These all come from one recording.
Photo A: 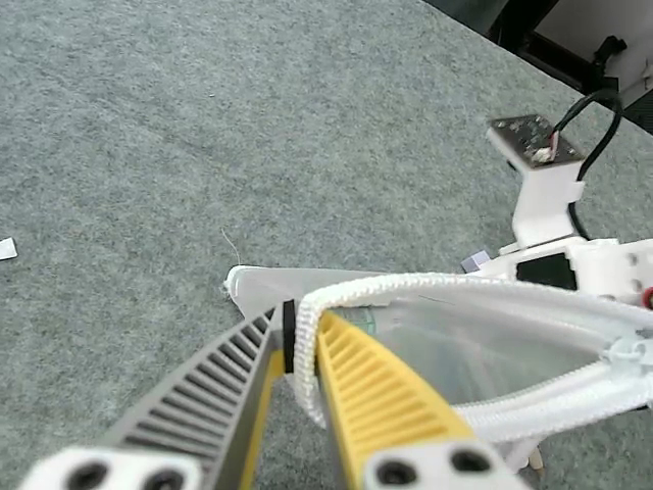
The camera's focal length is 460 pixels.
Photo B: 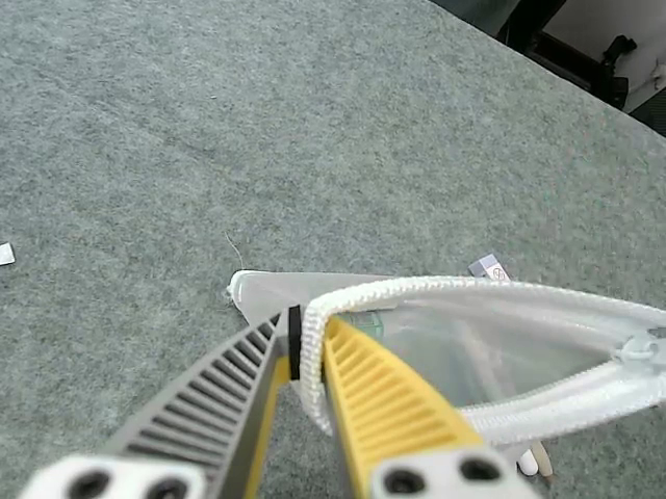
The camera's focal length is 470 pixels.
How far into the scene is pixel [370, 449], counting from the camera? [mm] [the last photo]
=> 89 millimeters
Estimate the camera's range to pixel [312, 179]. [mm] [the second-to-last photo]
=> 351 millimeters
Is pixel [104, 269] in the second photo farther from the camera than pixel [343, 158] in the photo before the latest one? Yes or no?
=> no
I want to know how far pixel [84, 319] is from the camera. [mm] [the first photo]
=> 274 millimeters
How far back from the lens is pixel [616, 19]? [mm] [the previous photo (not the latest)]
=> 1127 millimeters
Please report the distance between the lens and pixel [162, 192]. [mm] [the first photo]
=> 315 millimeters
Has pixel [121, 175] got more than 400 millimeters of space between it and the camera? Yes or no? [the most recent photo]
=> no
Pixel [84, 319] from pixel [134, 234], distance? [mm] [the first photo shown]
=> 59 millimeters
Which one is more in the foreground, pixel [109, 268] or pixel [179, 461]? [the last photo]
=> pixel [179, 461]
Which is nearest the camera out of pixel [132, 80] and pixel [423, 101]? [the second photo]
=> pixel [132, 80]
